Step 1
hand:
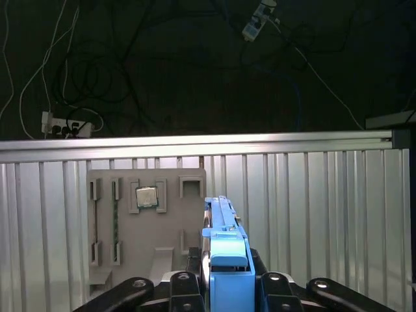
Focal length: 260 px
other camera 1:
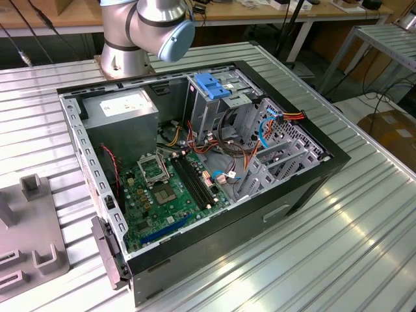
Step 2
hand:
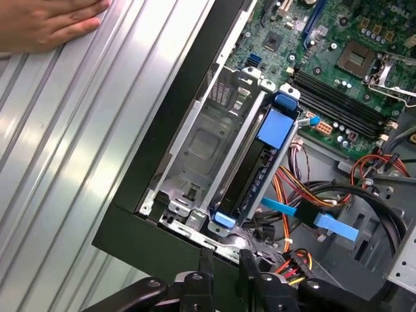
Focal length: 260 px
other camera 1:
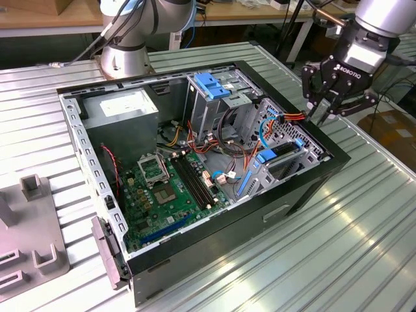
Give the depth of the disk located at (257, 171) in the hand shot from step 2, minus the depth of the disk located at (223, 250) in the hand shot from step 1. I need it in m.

0.084 m

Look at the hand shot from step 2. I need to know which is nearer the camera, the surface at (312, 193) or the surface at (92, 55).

The surface at (312, 193)

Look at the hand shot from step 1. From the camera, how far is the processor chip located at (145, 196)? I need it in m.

0.441 m

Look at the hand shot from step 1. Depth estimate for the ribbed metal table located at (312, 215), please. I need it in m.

0.493 m

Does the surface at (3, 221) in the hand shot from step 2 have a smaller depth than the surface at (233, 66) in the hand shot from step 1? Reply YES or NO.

YES

